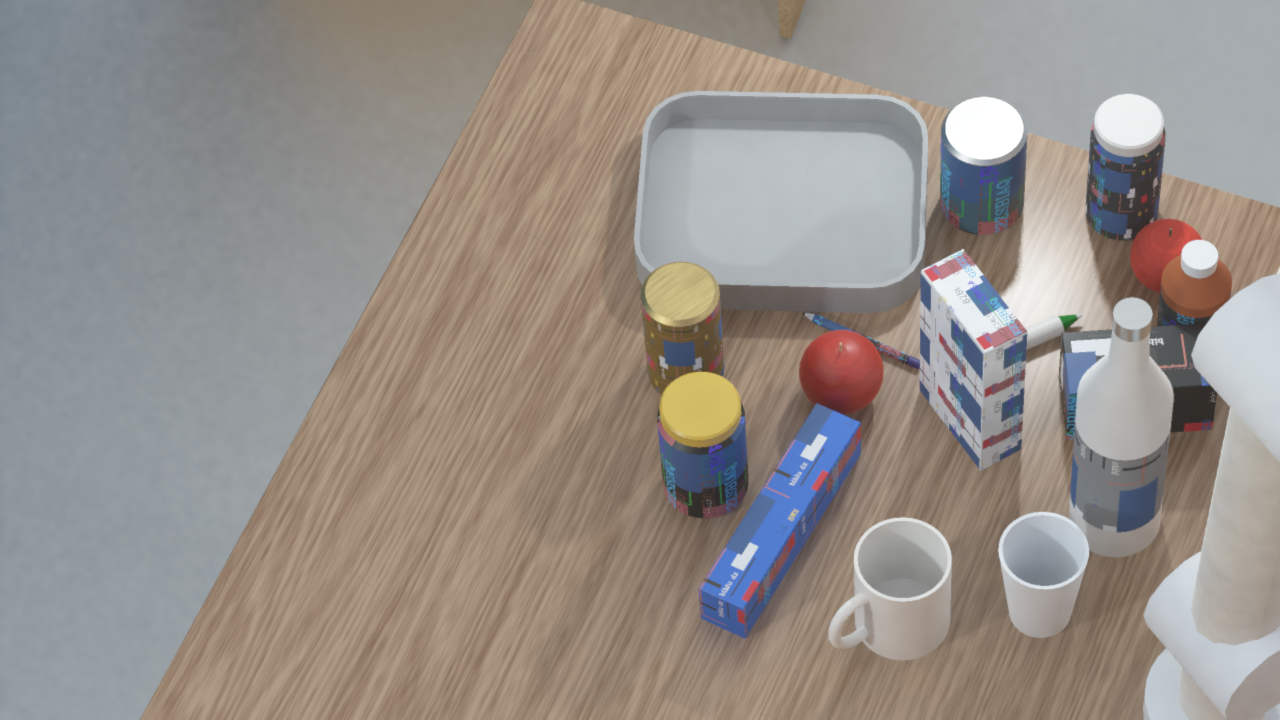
viewer distance to the bottle located at (1121, 440) ... 3.10 m
range the bottle located at (1121, 440) to the jar located at (1125, 166) ... 0.32 m
depth of the tray located at (787, 197) ... 3.47 m
the pen located at (877, 344) depth (from camera) ... 3.37 m
